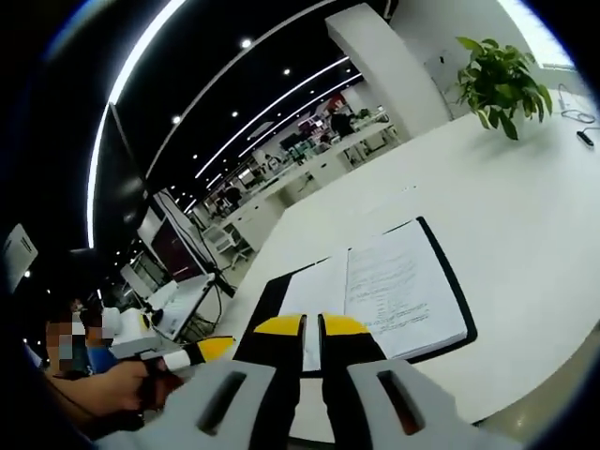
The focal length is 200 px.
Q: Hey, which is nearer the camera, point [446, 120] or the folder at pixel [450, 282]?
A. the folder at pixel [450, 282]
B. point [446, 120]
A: A
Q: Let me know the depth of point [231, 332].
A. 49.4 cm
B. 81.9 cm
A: A
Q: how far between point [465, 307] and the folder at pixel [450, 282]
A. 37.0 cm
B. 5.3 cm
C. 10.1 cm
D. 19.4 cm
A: B
